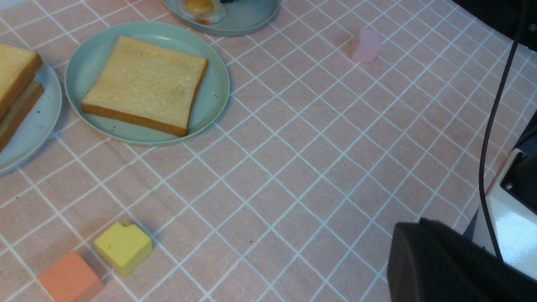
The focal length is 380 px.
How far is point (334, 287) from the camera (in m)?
0.429
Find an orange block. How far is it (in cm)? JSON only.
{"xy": [69, 278], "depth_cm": 32.8}
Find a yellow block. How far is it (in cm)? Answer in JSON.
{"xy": [123, 248], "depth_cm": 35.1}
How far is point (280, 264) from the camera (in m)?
0.427
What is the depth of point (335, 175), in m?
0.521
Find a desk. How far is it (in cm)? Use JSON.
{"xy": [293, 167], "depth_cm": 50.9}
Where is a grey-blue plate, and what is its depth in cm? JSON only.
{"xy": [40, 121], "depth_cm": 42.9}
